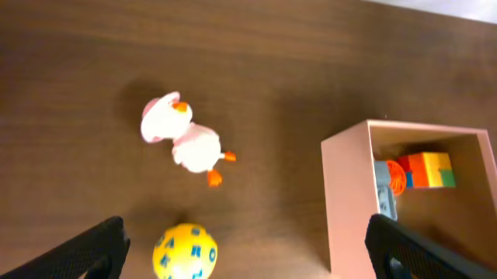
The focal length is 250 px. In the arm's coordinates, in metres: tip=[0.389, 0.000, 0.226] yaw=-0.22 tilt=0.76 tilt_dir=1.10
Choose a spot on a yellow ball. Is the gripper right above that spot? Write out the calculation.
Yellow ball: at (185, 250)
Going straight down, the gripper lands at: (204, 216)
Gap right in the image ≈ -0.022 m
Gap up in the image ≈ -0.031 m
Image right, in the arm's axes = (cos(yaw), sin(yaw)) = (cos(-0.22), sin(-0.22)) = (0.976, -0.218)
Image up, in the arm's axes = (-sin(yaw), cos(yaw)) = (0.218, 0.976)
Move = gap right × image right + gap up × image up = -0.022 × (0.976, -0.218) + (-0.031) × (0.218, 0.976) = (-0.028, -0.025) m
Goal = tip + move = (0.389, 0.000) + (-0.028, -0.025) = (0.361, -0.025) m
Length of the move = √((-0.028)² + (-0.025)²) = 0.038 m
Lined up (within 0.02 m)? 0.038 ≥ 0.02, so no
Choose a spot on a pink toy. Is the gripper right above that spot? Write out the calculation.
Pink toy: at (168, 113)
Going straight down, the gripper lands at: (204, 216)
Gap right in the image ≈ -0.052 m
Gap up in the image ≈ 0.114 m
Image right, in the arm's axes = (cos(yaw), sin(yaw)) = (cos(-0.22), sin(-0.22)) = (0.976, -0.218)
Image up, in the arm's axes = (-sin(yaw), cos(yaw)) = (0.218, 0.976)
Move = gap right × image right + gap up × image up = -0.052 × (0.976, -0.218) + 0.114 × (0.218, 0.976) = (-0.026, 0.123) m
Goal = tip + move = (0.389, 0.000) + (-0.026, 0.123) = (0.363, 0.123) m
Length of the move = √((-0.026)² + 0.123²) = 0.126 m
Lined up (within 0.02 m)? 0.126 ≥ 0.02, so no
